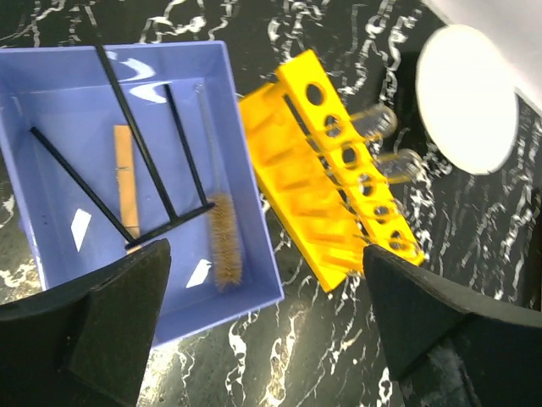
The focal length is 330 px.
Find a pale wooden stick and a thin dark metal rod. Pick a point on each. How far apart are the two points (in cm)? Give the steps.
Pale wooden stick: at (123, 136), depth ≈ 29.0 cm
Thin dark metal rod: at (42, 139), depth ≈ 27.2 cm
Difference in the image plane ≈ 6.0 cm
Depth difference = 29.0 - 27.2 = 1.8 cm
Distance = sqrt(difference in the image plane^2 + depth difference^2) = sqrt(6.0^2 + 1.8^2) = 6.3 cm
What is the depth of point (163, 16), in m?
0.33
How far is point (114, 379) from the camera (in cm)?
9.5
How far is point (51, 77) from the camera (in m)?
0.26
